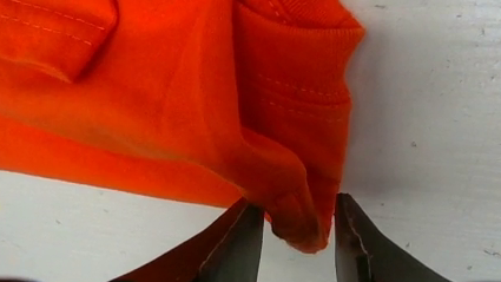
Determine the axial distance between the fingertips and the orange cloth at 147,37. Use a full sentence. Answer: The orange cloth at 147,37 lies ahead of the gripper tips, along the gripper axis, by 3.0 centimeters.
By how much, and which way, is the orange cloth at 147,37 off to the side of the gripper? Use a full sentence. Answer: Compared with the fingertips, the orange cloth at 147,37 sits off to the side by 4.4 centimeters to the left.
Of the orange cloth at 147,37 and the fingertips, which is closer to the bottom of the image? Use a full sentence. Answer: The fingertips are closer to the bottom edge than the orange cloth at 147,37.
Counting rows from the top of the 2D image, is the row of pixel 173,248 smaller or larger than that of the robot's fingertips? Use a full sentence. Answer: The row number is larger for pixel 173,248.
